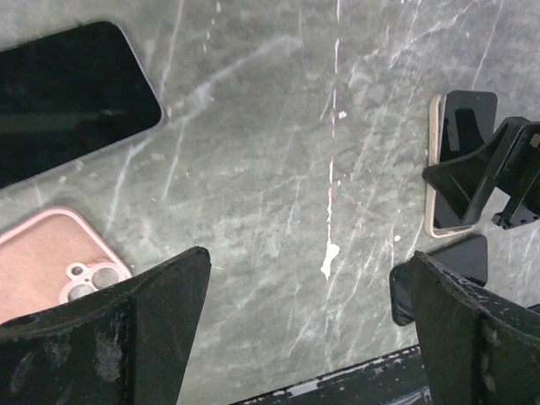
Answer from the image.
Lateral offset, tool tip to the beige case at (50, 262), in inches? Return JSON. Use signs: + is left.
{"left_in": 6.7}
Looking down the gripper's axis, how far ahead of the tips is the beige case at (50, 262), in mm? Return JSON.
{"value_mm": 45}
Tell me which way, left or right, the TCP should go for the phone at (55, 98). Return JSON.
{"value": "left"}
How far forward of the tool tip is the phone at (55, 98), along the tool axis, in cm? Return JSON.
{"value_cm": 11.3}
